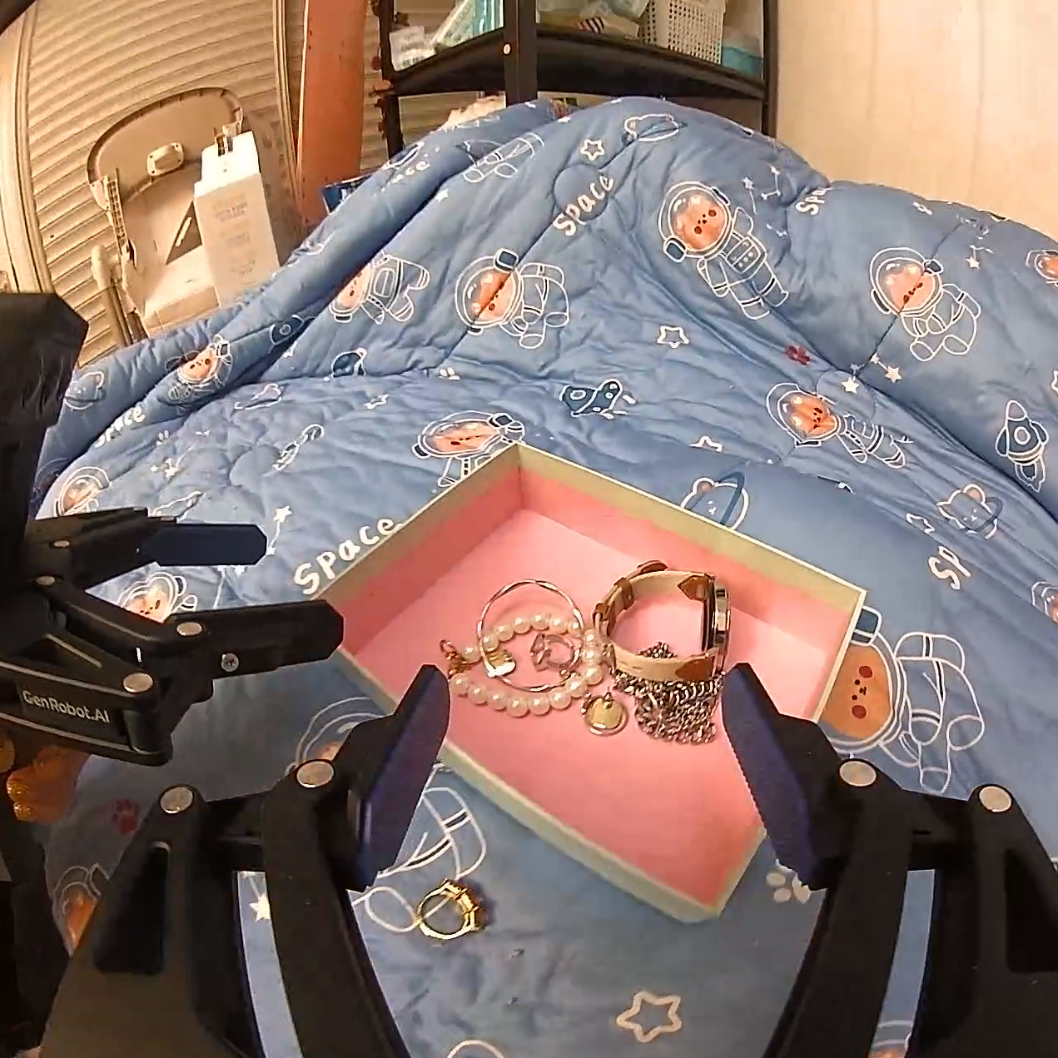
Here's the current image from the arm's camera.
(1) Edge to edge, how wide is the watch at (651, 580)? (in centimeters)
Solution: 6.1 cm wide.
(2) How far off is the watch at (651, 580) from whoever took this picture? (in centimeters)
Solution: Looks like 24.4 cm.
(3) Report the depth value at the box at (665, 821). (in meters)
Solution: The box at (665, 821) sits about 0.181 m away.
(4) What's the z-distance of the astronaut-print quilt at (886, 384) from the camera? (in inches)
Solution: Looks like 14.0 in.
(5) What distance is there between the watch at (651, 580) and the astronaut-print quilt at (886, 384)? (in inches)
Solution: Estimated: 11.3 in.
